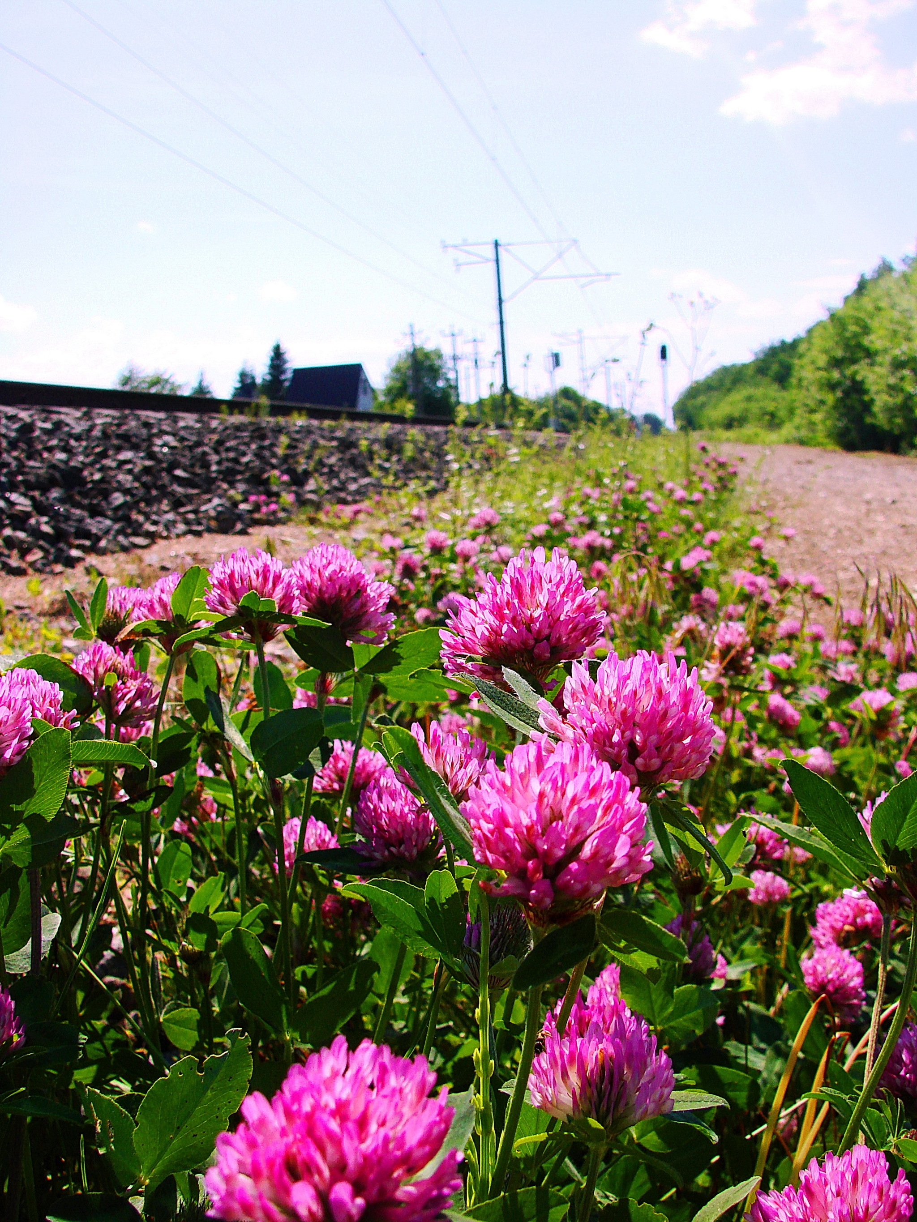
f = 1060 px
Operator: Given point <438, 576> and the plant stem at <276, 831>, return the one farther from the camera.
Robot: Point <438, 576> is deeper.
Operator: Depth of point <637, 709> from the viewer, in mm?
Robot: The camera is 245 millimetres from point <637, 709>.
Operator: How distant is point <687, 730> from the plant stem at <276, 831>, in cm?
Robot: Straight line: 10.1 centimetres.
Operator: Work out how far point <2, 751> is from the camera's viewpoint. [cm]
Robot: 24.8 centimetres, roughly.
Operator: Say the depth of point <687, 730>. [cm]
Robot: It's roughly 24.5 centimetres from the lens.
